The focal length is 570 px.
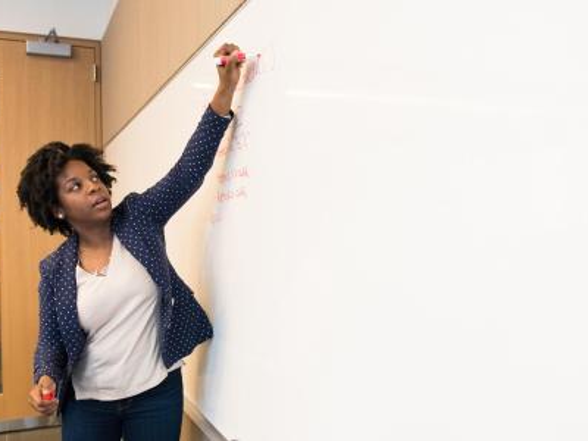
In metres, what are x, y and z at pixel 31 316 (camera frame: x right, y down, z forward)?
(-1.54, 0.56, 3.27)

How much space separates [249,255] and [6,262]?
8.47ft

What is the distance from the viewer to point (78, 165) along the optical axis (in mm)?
1434

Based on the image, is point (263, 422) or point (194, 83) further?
point (194, 83)

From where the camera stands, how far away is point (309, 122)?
0.94 metres

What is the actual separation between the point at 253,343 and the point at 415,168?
586 mm

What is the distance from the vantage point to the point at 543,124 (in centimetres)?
54

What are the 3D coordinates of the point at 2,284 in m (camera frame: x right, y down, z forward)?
(-1.68, 0.37, 3.21)

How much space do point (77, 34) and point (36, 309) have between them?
1.65 metres

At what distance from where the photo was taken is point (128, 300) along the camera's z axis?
1368 mm

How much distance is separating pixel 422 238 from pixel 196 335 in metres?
0.80

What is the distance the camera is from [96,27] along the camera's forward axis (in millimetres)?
3367

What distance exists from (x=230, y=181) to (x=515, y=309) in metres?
0.81

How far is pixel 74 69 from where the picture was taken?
3371 millimetres

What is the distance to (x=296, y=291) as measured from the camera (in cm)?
98

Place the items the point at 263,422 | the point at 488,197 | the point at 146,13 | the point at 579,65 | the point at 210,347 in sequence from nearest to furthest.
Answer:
the point at 579,65
the point at 488,197
the point at 263,422
the point at 210,347
the point at 146,13

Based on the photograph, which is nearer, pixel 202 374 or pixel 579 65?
pixel 579 65

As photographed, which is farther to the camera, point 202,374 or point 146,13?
point 146,13

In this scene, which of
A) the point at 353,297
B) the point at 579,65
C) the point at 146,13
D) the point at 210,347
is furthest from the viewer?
the point at 146,13

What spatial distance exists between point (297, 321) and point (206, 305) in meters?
0.52

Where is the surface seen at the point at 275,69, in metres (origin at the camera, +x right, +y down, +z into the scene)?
(-0.03, -0.28, 1.05)

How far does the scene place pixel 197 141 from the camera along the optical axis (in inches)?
48.7

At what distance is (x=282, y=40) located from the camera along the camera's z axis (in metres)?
1.02
